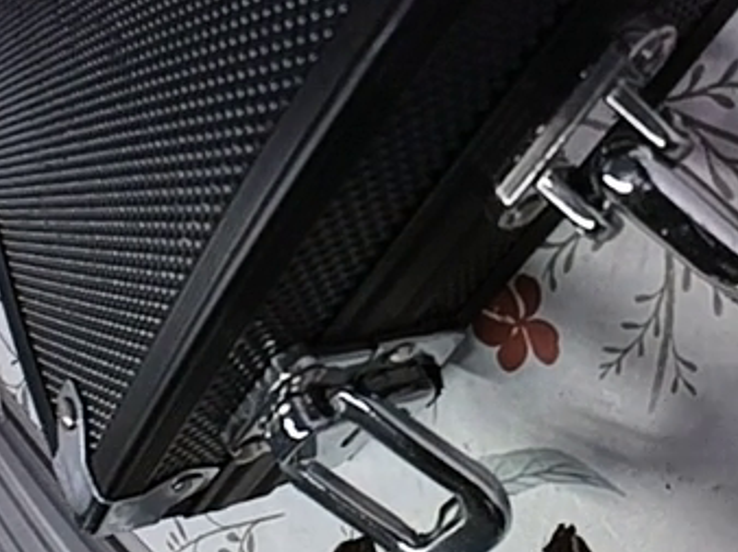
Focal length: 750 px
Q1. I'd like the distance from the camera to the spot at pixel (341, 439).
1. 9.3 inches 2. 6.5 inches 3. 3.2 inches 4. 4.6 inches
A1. 4. 4.6 inches

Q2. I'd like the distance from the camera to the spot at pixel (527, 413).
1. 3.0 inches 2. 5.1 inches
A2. 2. 5.1 inches

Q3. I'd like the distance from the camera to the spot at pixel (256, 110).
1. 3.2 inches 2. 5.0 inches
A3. 1. 3.2 inches

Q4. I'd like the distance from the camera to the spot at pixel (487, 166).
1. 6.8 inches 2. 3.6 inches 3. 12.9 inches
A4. 2. 3.6 inches

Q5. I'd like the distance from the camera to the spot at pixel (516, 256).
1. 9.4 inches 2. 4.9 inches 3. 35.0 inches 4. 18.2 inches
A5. 2. 4.9 inches

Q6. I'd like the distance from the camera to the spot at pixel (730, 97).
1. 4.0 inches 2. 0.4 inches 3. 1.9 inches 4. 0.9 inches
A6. 1. 4.0 inches

